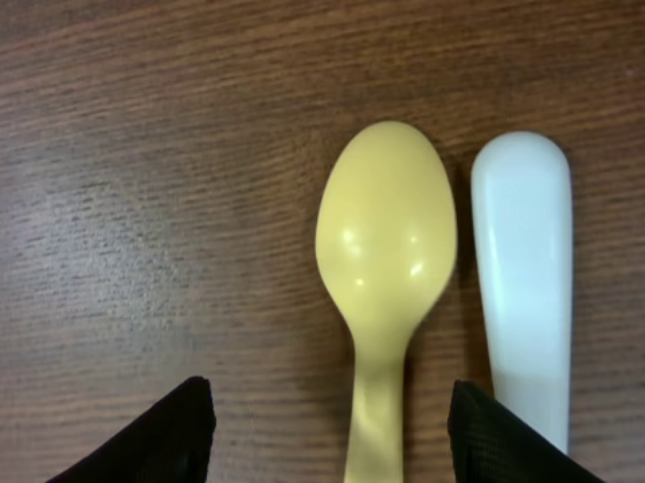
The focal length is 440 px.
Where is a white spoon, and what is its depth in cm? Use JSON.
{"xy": [520, 175], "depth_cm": 10.0}
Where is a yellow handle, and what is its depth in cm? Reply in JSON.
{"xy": [375, 454], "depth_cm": 10.8}
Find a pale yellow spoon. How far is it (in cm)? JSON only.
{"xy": [386, 228], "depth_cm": 10.3}
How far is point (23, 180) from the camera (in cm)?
13.2
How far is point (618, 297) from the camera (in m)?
0.105
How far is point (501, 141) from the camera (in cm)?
10.2
